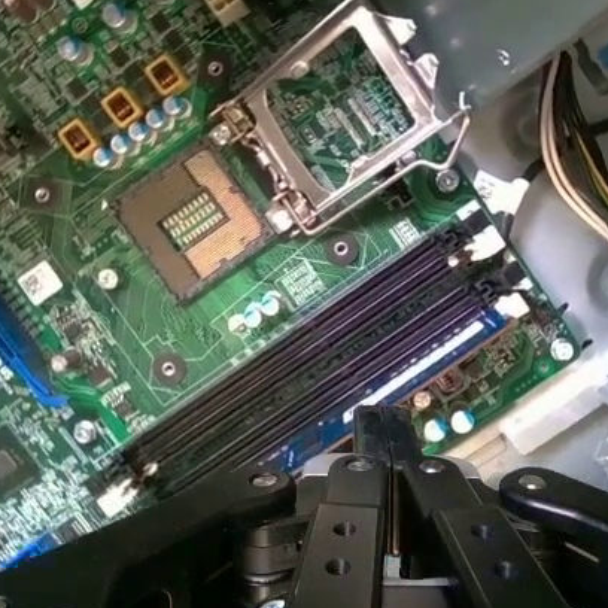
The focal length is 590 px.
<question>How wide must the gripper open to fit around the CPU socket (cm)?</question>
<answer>Roughly 3.9 centimetres</answer>
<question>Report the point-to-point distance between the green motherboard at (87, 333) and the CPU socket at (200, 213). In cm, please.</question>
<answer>Roughly 5.9 centimetres</answer>
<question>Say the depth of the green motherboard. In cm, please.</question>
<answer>Roughly 20.9 centimetres</answer>
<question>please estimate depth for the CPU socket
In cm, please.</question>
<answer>Roughly 20.5 centimetres</answer>
